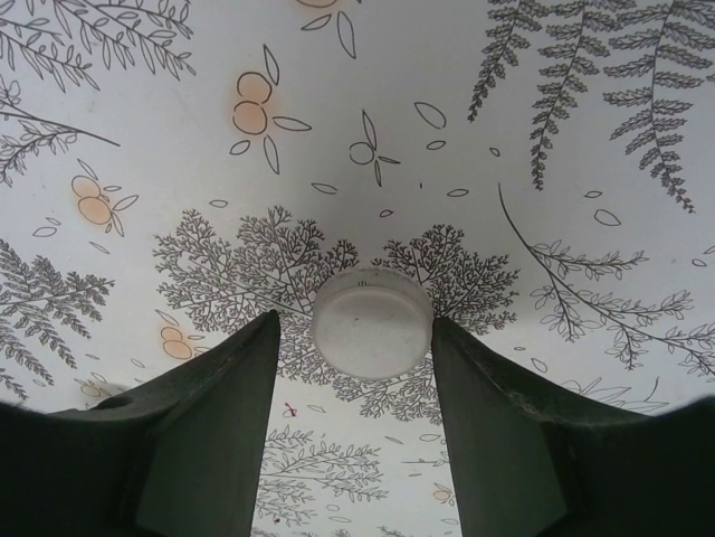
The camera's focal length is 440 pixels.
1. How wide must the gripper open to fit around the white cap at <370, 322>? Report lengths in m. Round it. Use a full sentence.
The width of the white cap at <370, 322> is 0.04 meters.
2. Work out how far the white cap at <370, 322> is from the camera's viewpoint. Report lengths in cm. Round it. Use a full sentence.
Looking through the camera, the white cap at <370, 322> is about 14 centimeters away.
